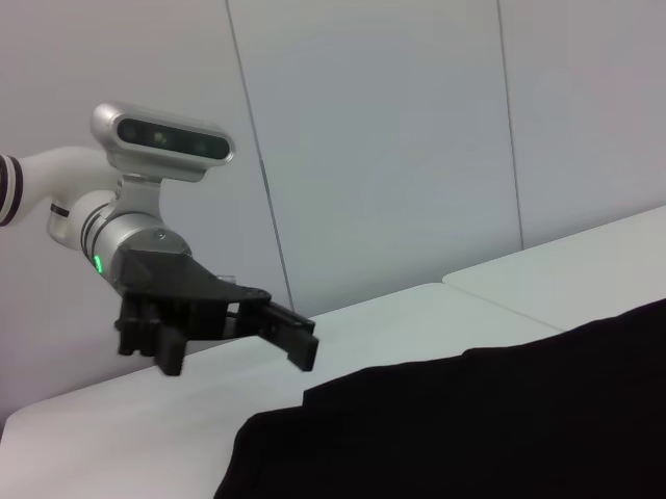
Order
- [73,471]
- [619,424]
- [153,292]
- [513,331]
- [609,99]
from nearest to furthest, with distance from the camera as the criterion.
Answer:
[153,292], [619,424], [73,471], [513,331], [609,99]

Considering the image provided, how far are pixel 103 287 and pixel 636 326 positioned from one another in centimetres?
64.4

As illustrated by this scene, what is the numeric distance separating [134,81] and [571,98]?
0.66m

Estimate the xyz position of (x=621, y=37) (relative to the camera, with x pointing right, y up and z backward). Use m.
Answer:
(0.448, 0.339, -1.009)

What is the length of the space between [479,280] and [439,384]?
0.32 metres

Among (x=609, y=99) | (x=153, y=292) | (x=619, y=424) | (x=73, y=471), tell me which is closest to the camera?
(x=153, y=292)

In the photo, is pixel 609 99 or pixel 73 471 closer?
pixel 73 471

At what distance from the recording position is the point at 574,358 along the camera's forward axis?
62.7 centimetres

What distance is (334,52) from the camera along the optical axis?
2.902 ft

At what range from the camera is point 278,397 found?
0.67 meters

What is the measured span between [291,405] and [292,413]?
0.110 feet

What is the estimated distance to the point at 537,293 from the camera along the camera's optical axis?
0.82 metres

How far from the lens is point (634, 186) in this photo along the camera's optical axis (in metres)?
1.08

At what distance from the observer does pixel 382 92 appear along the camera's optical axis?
91.8 cm

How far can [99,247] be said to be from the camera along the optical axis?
1.578ft

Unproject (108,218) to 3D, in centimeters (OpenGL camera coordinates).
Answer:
(-17.9, 2.5, -49.4)

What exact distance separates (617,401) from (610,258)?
1.338ft

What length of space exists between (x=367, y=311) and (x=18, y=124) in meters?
0.50

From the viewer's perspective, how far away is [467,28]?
0.93 meters

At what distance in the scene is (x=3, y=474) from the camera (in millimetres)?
624

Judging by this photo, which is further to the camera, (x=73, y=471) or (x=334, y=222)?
(x=334, y=222)

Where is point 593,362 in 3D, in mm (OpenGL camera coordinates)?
(245, -107, -613)

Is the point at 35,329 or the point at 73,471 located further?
the point at 35,329
